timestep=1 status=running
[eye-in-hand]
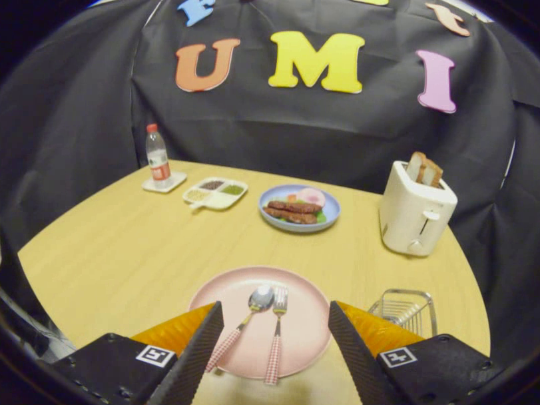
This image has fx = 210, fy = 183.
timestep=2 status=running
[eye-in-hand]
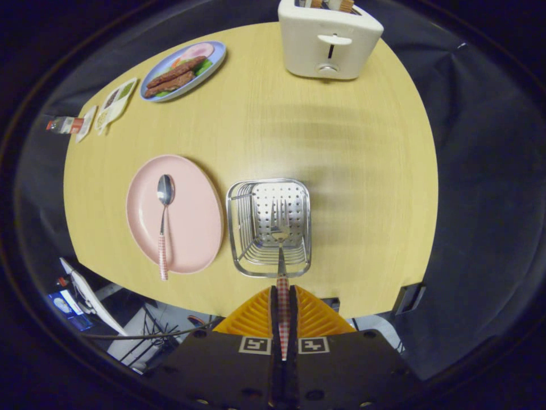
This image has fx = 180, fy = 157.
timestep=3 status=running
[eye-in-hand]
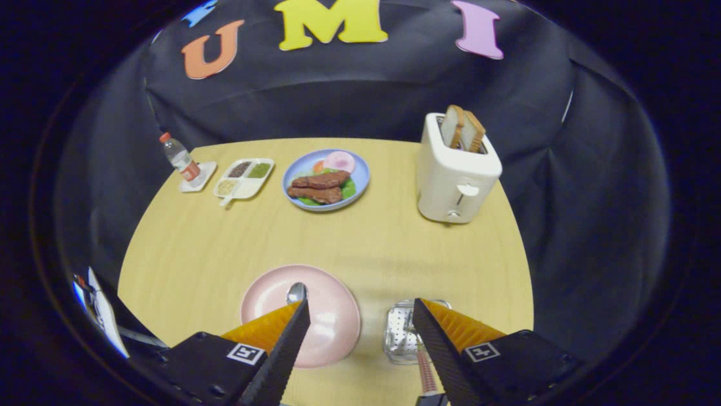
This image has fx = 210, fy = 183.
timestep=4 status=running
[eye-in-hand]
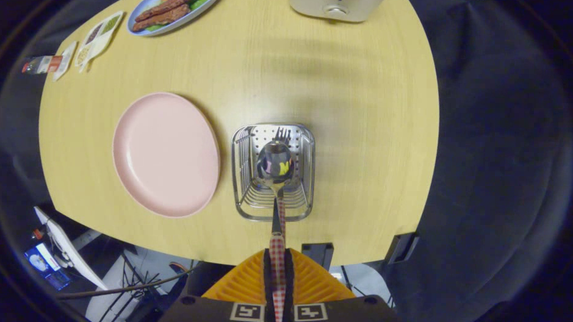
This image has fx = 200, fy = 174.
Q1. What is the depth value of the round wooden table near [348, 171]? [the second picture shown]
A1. Its depth is about 0.245 meters.

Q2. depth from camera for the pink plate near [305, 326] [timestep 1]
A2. Roughly 0.242 meters from the viewpoint.

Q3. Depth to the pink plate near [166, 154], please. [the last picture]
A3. Around 0.266 meters.

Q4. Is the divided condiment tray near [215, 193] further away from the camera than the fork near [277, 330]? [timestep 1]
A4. yes

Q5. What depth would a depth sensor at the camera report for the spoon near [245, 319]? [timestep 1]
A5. Somewhere near 0.253 meters.

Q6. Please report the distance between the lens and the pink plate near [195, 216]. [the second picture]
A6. Approximately 0.272 meters.

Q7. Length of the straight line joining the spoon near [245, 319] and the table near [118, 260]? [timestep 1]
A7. Looks like 0.286 meters.

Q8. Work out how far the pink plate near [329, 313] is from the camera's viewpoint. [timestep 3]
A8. That's 0.281 meters.

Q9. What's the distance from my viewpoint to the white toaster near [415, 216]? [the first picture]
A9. Approximately 0.343 meters.

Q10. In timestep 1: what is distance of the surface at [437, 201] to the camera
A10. Looks like 0.311 meters.

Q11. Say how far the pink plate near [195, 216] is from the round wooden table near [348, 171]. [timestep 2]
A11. Close to 0.246 meters.

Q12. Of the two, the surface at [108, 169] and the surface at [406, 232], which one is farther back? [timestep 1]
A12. The surface at [108, 169], I'd say.

